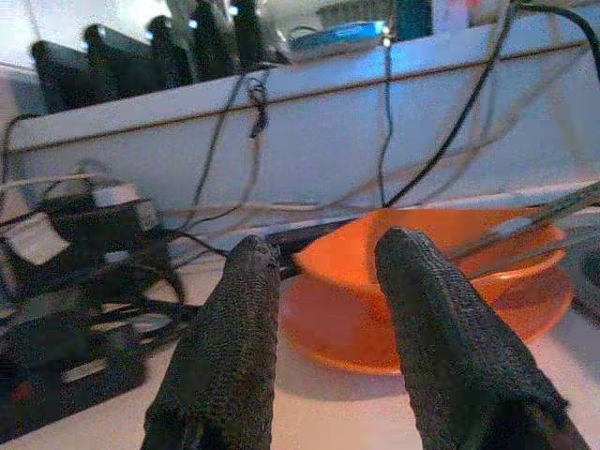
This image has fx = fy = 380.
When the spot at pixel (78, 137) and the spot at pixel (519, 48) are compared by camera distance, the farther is the spot at pixel (78, 137).
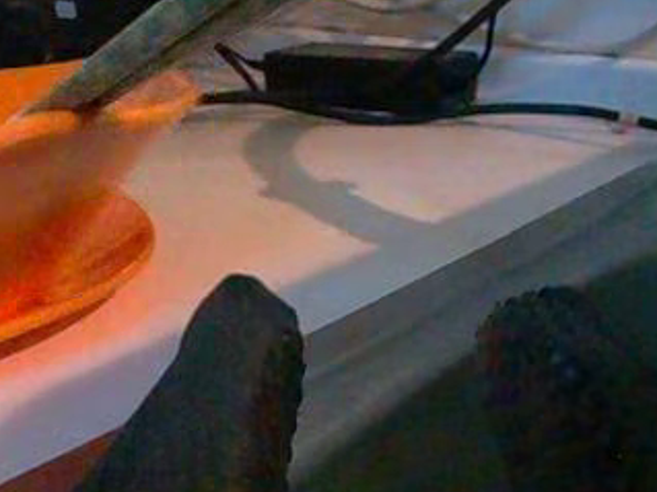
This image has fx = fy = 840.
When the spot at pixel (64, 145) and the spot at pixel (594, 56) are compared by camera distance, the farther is the spot at pixel (594, 56).
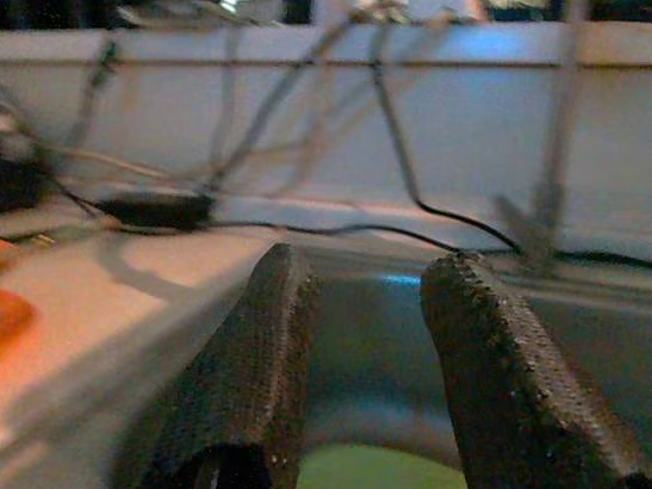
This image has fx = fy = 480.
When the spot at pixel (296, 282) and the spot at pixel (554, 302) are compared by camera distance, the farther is the spot at pixel (554, 302).
